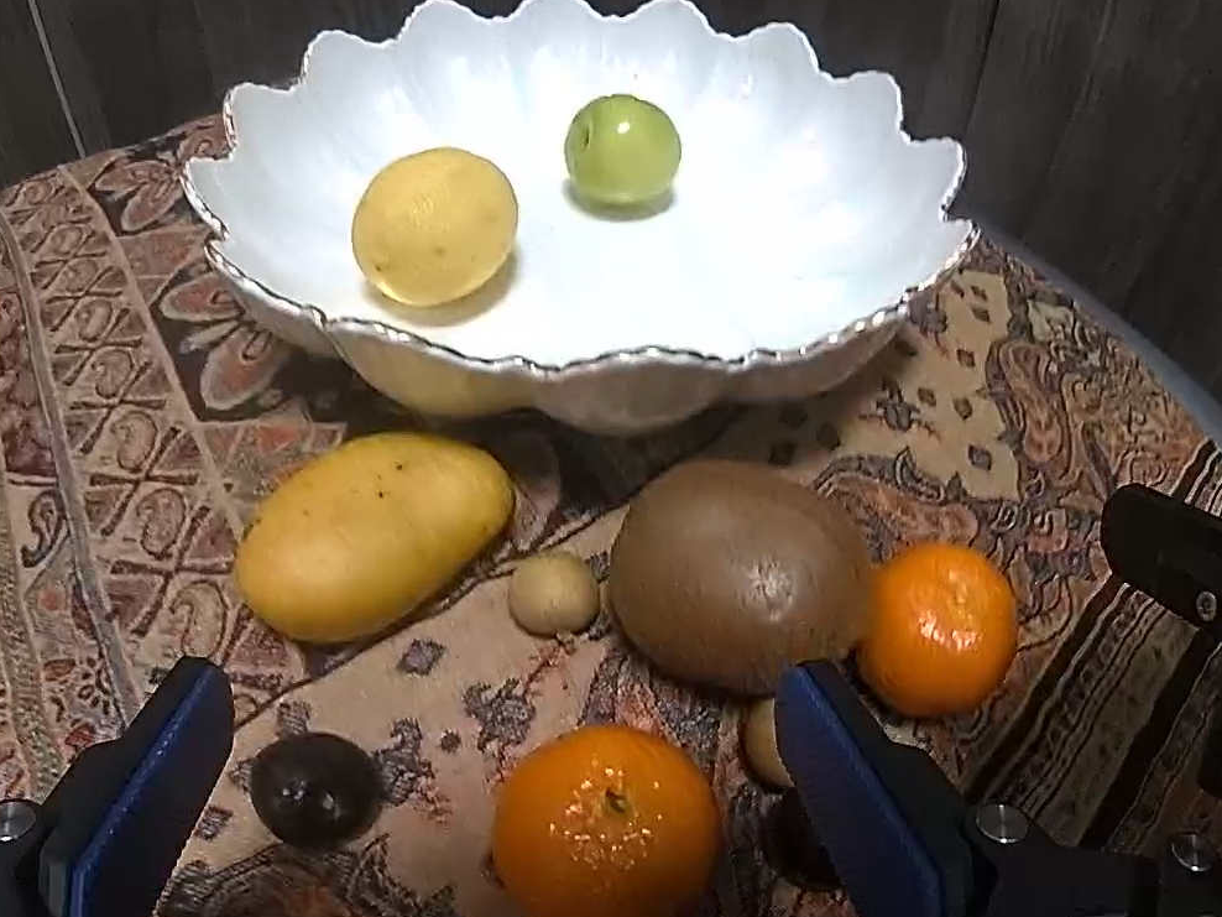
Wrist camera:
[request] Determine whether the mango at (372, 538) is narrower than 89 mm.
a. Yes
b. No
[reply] a. Yes
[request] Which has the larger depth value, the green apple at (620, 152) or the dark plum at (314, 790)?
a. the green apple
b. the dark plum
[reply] a. the green apple
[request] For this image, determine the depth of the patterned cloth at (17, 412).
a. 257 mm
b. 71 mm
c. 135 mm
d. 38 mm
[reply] a. 257 mm
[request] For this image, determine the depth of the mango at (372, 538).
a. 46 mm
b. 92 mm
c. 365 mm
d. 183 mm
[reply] d. 183 mm
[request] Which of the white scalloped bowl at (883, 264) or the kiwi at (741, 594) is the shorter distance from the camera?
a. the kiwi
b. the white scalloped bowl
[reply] a. the kiwi
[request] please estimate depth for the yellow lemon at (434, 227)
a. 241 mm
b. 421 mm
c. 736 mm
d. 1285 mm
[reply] a. 241 mm
